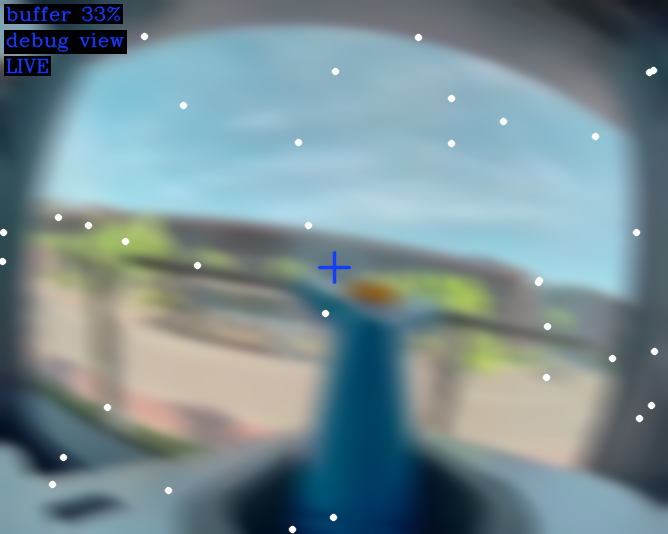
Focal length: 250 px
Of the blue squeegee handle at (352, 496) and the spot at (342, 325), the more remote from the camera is the spot at (342, 325).
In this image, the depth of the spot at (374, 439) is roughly 0.068 m.
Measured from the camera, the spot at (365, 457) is 0.063 m away.
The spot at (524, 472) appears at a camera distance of 0.049 m.
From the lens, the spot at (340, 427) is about 0.071 m away.
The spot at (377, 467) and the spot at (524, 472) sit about 0.047 m from each other.
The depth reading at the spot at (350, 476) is 0.060 m.
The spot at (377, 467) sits 0.061 m from the camera.
